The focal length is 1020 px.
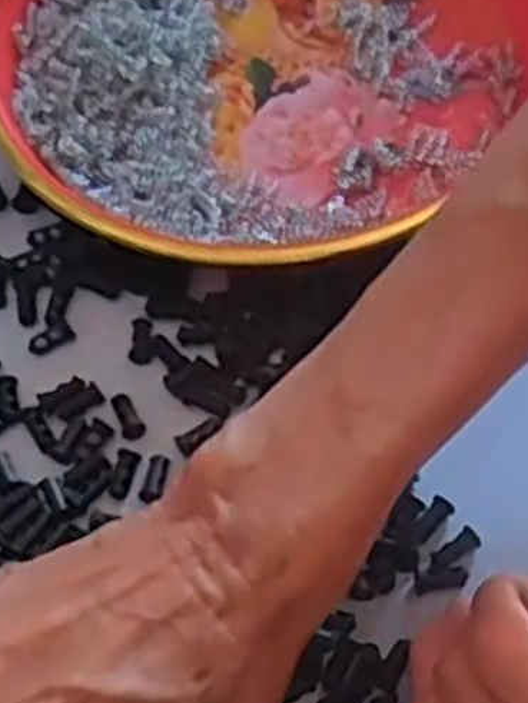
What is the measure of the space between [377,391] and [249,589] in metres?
0.058

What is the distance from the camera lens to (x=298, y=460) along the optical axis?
252mm

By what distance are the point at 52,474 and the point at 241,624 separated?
12.6 centimetres

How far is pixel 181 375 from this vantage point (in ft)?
1.180

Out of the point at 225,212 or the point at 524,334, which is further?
the point at 225,212

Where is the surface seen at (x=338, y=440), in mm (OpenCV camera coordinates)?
(18, 22, 251)

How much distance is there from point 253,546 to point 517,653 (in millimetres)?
71

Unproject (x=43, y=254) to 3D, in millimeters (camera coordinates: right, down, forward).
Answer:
(-80, -34, 394)

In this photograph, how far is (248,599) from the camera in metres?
0.240

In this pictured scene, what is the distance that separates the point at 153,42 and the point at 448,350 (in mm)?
219

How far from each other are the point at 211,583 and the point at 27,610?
0.144 feet

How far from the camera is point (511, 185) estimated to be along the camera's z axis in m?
0.265

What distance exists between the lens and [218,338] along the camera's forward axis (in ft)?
1.199

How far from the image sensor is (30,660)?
0.230 m

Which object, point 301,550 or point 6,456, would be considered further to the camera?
point 6,456

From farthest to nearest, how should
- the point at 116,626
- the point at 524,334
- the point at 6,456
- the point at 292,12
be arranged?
1. the point at 292,12
2. the point at 6,456
3. the point at 524,334
4. the point at 116,626

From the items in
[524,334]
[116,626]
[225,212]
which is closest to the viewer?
[116,626]

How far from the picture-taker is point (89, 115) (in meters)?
0.408

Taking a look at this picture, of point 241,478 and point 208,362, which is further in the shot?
point 208,362

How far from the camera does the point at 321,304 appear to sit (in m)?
0.362

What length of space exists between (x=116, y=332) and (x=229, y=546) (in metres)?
0.145

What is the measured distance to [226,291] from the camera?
0.374m

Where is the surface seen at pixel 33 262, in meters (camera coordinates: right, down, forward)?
(-0.084, -0.031, 0.393)
